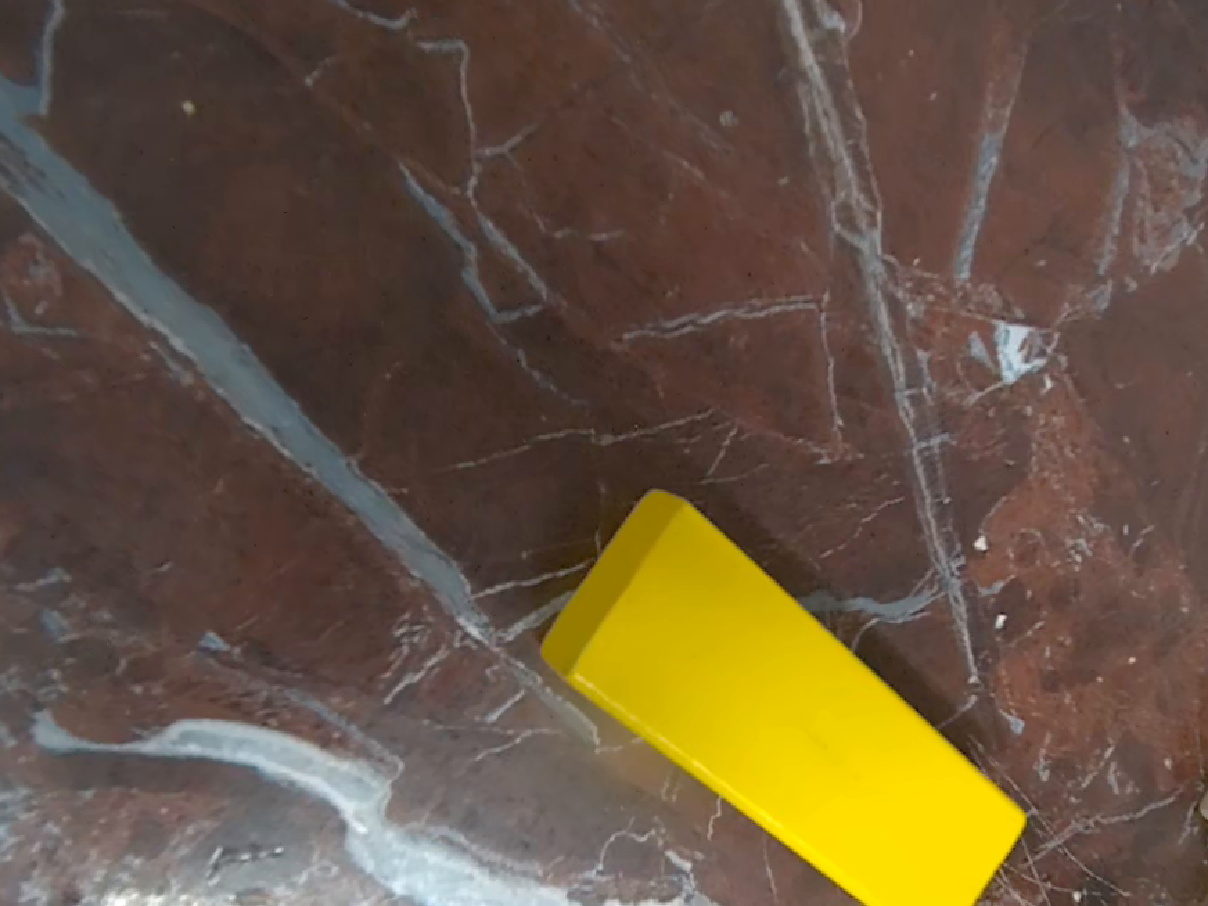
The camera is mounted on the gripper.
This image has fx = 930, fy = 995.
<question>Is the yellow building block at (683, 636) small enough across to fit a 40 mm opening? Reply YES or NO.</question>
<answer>YES.</answer>
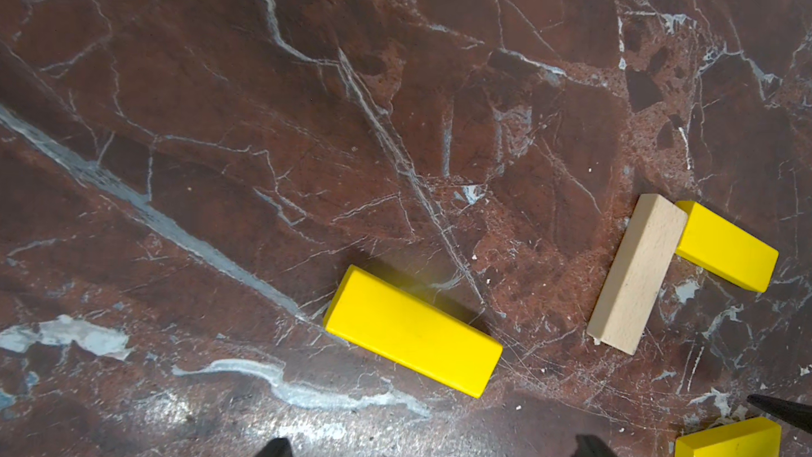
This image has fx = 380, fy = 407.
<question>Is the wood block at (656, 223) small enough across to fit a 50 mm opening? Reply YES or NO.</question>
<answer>YES.</answer>
